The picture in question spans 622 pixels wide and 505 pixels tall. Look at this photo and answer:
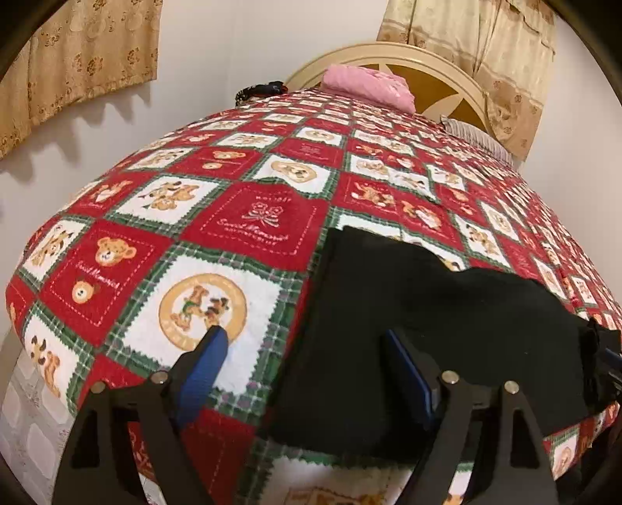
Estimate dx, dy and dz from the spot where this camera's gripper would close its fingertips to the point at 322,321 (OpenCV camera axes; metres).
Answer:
(0.009, -0.008, -0.018)

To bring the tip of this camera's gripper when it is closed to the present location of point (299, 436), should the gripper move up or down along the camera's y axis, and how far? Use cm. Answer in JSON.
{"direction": "down", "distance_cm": 3.6}

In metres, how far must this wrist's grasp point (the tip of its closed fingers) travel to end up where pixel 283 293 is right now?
0.023

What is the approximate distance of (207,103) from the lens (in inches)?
52.41

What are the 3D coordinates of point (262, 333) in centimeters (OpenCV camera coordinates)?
(-2.2, 3.6, 12.1)

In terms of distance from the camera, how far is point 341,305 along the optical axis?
0.118 meters

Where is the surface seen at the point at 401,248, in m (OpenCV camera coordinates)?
(0.063, -0.011, 0.143)

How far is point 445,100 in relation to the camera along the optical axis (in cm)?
117.9

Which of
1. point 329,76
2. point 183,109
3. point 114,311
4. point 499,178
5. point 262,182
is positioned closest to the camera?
point 114,311

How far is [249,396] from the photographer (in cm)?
9.8

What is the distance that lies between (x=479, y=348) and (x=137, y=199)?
0.296 m

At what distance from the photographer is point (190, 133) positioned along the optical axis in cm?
34.7

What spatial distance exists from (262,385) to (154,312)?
7.4 cm

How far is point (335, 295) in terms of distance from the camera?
4.79 inches

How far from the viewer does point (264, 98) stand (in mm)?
722

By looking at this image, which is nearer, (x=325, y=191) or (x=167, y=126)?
(x=325, y=191)

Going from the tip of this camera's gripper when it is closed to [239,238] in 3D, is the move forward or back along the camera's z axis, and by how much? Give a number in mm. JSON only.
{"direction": "forward", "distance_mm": 33}

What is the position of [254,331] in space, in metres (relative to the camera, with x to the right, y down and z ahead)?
(-0.026, 0.035, 0.121)

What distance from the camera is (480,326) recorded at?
11.9 centimetres

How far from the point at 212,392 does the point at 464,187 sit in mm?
474

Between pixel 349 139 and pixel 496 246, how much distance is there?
0.317m

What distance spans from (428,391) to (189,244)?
161 mm

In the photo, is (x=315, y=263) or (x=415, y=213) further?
(x=415, y=213)

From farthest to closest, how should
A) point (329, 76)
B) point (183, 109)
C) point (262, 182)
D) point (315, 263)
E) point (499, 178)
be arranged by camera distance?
point (183, 109), point (329, 76), point (499, 178), point (262, 182), point (315, 263)

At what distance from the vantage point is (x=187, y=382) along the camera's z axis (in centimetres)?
6.9

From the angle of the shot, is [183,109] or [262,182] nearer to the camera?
[262,182]

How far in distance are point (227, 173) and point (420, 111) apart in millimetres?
1752
